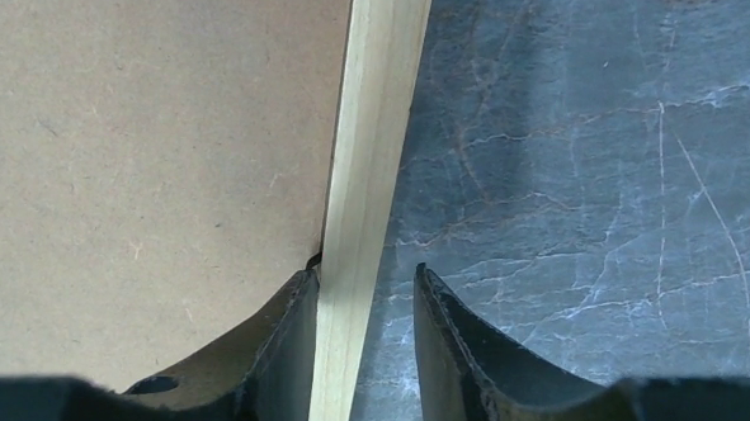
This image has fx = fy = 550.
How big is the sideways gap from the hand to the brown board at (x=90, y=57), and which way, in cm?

Just about 6.4 cm to the left.

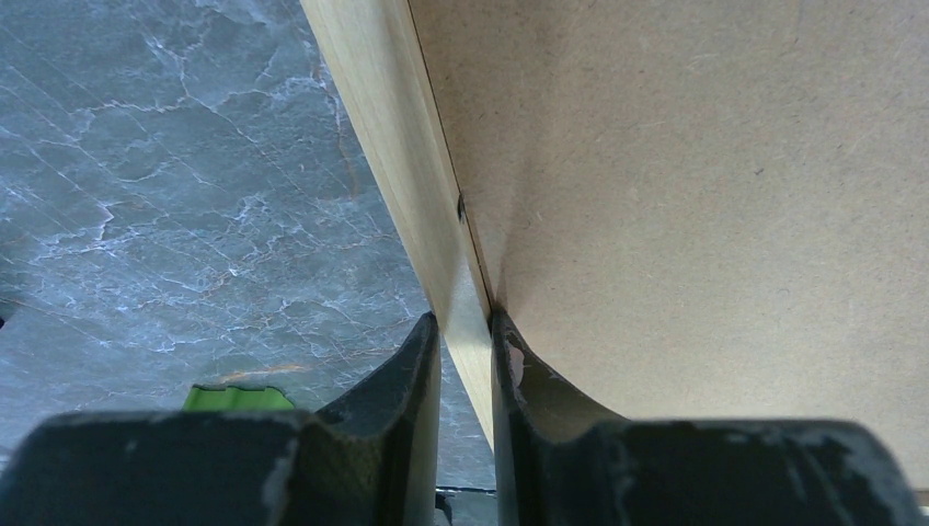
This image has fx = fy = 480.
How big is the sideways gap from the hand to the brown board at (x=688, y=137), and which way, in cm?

Just about 4.9 cm to the right.

